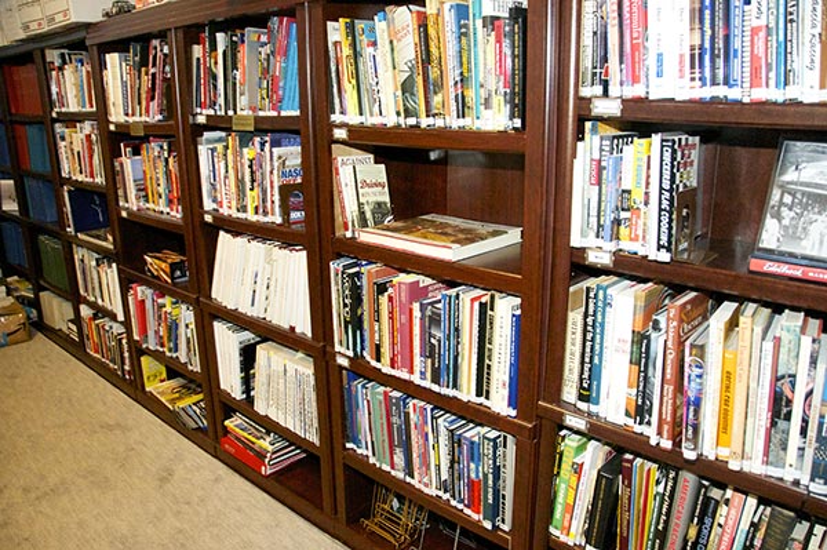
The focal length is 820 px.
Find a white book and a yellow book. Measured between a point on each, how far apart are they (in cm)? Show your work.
White book: pixel (801, 394), depth ≈ 139.5 cm
Yellow book: pixel (727, 394), depth ≈ 147.5 cm
Gap across the image ≈ 9.6 cm
Depth gap = 147.5 - 139.5 = 8.0 cm
Straight-line distance = √(gap across the image² + depth gap²) = √(9.6² + 8.0²) = 12.5 cm
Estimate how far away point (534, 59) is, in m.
1.56
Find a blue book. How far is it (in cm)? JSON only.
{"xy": [598, 342], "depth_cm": 162.4}
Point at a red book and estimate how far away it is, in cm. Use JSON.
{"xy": [673, 360], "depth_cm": 151.4}
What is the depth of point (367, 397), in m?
2.12
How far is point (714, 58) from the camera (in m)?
1.39
